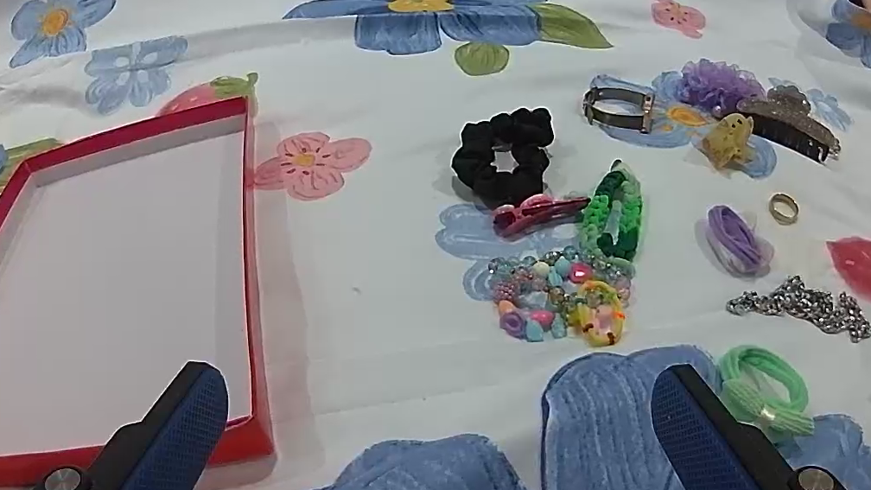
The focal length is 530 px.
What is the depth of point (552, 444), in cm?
17.2
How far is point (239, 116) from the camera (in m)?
0.39
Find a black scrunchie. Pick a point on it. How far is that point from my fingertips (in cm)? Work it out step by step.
Where the fingertips would meet: pixel (438, 358), depth ≈ 13.1 cm
Black scrunchie: pixel (518, 132), depth ≈ 33.2 cm
Forward = object depth − fingertip depth = 33.2 − 13.1 = 20.1 cm
Right of the fingertips ≈ 5.1 cm
Down from the fingertips ≈ -9.0 cm
Distance = √(forward² + right² + down²) = √(20.1² + 5.1² + (-9.0)²) = 22.6 cm
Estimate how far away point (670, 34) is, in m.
0.54
